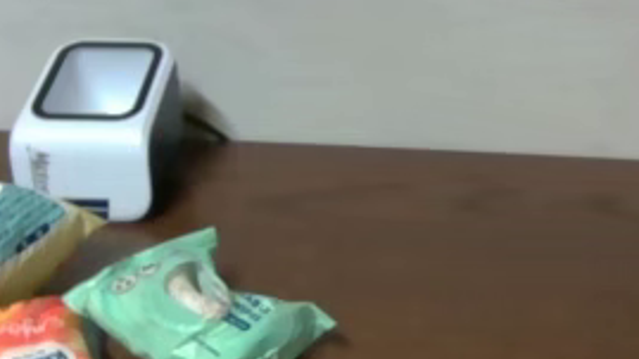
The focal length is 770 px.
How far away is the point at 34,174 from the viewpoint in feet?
1.700

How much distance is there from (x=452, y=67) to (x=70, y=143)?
275 millimetres

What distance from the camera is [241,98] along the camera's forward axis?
0.635m

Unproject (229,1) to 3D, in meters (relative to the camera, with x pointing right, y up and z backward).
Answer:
(-0.064, 0.130, -0.604)

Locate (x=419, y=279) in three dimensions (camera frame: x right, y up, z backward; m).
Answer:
(0.058, -0.057, -0.438)

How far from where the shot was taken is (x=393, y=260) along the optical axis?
459 millimetres

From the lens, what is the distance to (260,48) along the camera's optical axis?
61.4cm

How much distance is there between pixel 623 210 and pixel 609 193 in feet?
0.085

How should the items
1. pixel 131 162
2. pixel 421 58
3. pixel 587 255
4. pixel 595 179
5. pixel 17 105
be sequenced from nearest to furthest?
pixel 587 255 → pixel 131 162 → pixel 595 179 → pixel 421 58 → pixel 17 105

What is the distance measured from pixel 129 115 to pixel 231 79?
0.129 metres

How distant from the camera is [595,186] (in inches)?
21.16

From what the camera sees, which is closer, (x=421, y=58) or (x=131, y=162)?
(x=131, y=162)

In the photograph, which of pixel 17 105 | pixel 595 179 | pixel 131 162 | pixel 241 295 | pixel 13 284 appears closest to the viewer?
pixel 241 295

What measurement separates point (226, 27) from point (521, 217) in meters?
0.268

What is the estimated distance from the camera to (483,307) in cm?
40.9

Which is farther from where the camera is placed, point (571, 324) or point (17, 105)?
point (17, 105)

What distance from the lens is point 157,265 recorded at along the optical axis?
1.270ft

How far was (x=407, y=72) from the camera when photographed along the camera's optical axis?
599 mm

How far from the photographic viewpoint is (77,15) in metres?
0.633

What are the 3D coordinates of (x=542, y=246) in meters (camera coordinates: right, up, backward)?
(0.139, -0.041, -0.464)

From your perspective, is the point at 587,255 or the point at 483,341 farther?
the point at 587,255

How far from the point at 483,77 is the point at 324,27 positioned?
12.5 centimetres

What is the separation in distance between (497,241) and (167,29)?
1.012 feet
